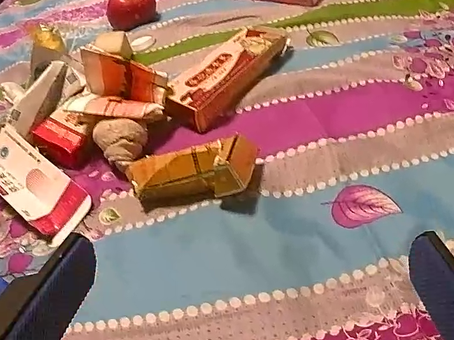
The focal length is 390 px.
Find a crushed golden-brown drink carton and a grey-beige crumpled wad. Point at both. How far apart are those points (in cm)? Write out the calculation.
Crushed golden-brown drink carton: at (195, 176), depth ~ 26.7 cm
Grey-beige crumpled wad: at (122, 139), depth ~ 31.0 cm
Gap across the image ~ 7.2 cm
Depth gap = 31.0 - 26.7 = 4.3 cm
Distance = sqrt(gap across the image**2 + depth gap**2) = sqrt(7.2**2 + 4.3**2) = 8.4 cm
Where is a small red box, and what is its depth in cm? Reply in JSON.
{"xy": [62, 135], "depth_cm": 33.9}
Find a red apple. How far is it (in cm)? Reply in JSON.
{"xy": [132, 6], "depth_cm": 54.3}
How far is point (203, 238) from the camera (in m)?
0.25
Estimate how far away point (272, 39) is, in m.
0.40
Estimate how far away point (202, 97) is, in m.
0.34
